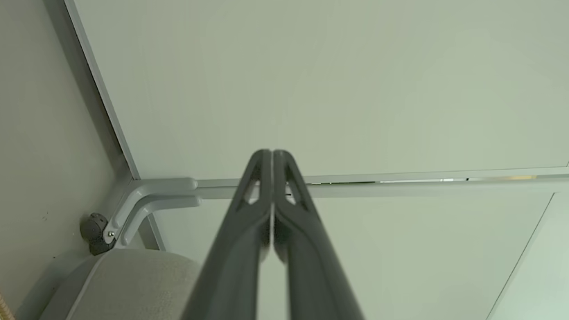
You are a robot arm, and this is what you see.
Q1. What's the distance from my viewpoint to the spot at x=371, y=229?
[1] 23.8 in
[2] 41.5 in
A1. 2

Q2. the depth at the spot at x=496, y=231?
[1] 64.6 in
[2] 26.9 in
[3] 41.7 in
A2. 3

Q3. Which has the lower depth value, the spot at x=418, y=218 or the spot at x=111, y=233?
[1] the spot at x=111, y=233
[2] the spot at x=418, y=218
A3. 1

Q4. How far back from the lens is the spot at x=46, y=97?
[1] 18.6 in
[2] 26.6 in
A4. 2

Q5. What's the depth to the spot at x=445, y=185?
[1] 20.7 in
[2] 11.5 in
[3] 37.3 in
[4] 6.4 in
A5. 3

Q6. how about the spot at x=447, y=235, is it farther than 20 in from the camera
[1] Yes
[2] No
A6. 1

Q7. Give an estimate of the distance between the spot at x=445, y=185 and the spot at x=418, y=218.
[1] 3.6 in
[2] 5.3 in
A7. 2

